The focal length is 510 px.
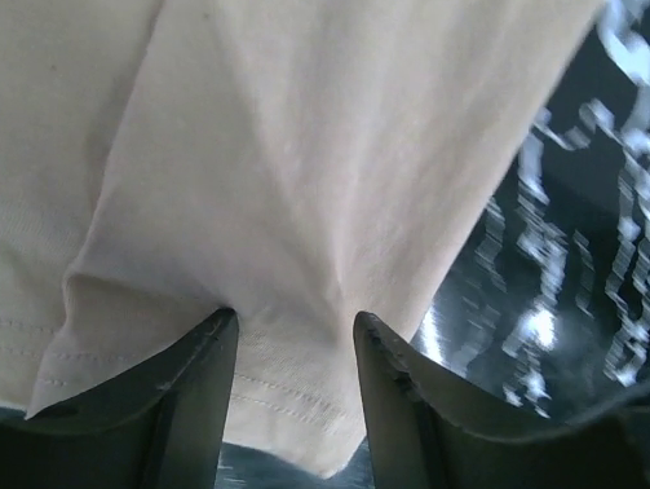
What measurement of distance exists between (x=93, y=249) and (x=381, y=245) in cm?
8.8

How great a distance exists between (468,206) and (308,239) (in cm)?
5.9

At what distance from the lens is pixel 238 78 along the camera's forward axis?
0.126 m

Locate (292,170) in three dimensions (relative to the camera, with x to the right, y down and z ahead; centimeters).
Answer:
(-0.9, -2.1, 14.2)

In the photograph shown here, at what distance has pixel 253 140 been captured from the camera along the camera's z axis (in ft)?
0.439

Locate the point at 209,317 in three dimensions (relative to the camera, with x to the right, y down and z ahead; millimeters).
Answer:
(-32, 20, 137)

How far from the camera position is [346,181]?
0.152m

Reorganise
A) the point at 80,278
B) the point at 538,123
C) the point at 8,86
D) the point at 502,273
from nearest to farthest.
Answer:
the point at 8,86 → the point at 80,278 → the point at 538,123 → the point at 502,273

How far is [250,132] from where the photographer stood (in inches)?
5.23

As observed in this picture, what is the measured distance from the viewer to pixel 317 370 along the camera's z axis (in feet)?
0.581

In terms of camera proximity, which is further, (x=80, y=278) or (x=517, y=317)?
(x=517, y=317)

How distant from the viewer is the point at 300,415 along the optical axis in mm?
181

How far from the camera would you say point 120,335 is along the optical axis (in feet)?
0.457

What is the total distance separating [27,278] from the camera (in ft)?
0.410

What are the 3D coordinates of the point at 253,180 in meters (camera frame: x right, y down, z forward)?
(-0.020, -0.017, 0.138)

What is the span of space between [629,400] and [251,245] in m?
0.250

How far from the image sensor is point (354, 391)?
188 millimetres

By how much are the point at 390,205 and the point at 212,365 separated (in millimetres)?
76

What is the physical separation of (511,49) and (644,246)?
12.5cm

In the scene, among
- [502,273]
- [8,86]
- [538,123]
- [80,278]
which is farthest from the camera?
[502,273]

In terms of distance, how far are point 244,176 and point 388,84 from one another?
49 millimetres

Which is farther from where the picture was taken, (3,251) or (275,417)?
(275,417)

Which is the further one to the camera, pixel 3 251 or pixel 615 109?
pixel 615 109
